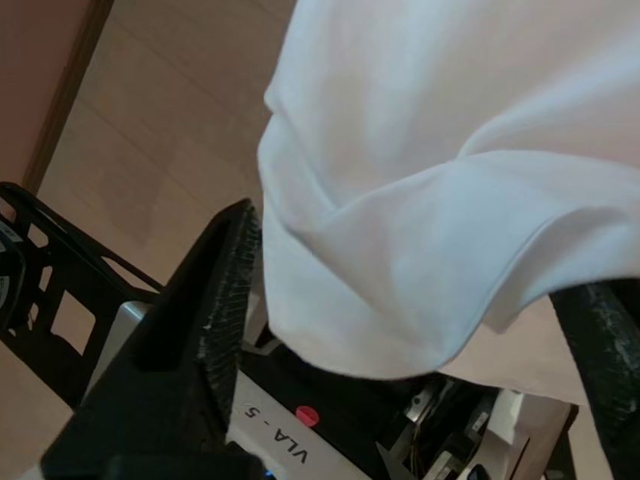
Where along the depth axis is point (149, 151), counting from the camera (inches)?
46.4

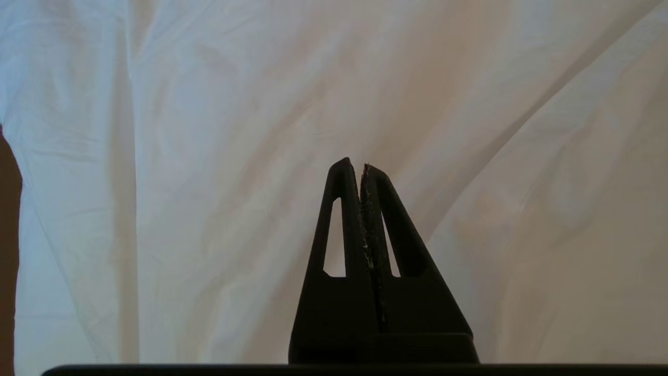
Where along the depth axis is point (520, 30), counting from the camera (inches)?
6.8

